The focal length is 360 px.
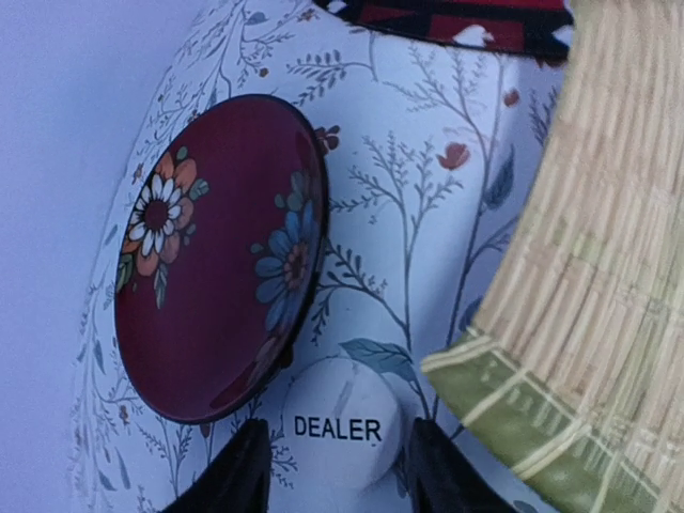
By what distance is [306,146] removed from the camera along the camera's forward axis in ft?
0.439

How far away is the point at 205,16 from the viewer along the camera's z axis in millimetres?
296

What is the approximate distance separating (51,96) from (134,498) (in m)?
0.311

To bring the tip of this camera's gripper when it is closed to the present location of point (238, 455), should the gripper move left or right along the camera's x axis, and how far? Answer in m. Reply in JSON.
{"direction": "left", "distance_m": 0.023}

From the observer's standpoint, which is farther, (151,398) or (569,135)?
(151,398)

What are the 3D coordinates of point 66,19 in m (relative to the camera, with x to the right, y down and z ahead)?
(-0.237, -0.202, 0.210)

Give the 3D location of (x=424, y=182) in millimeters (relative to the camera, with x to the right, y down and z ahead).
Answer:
(30, -24, 123)

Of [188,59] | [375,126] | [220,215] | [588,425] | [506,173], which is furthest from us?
[188,59]

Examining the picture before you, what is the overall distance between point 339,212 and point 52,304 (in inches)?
10.76

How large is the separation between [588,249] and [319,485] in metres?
0.115

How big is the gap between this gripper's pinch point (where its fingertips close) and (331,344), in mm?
38

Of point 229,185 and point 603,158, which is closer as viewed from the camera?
point 603,158

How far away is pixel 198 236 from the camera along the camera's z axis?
0.175m

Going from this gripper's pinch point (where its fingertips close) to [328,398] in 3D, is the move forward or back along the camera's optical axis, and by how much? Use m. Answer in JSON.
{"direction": "forward", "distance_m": 0.027}

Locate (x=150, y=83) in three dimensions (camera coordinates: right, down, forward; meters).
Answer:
(-0.181, -0.161, 0.293)

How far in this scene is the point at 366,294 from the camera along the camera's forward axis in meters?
0.124

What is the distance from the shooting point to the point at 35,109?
8.29 inches

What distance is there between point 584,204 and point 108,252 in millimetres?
310

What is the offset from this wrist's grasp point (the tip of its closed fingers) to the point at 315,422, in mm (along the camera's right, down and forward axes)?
(-9, 9, 27)

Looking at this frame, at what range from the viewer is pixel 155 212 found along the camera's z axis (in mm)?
202

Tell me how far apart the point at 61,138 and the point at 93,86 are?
5.5 cm

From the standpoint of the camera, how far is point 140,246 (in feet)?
0.662

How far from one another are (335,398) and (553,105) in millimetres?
126

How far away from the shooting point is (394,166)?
0.430ft

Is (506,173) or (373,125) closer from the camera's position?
(506,173)

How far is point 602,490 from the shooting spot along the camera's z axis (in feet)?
0.163

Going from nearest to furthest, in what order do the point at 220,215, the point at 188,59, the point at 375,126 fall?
the point at 375,126 → the point at 220,215 → the point at 188,59
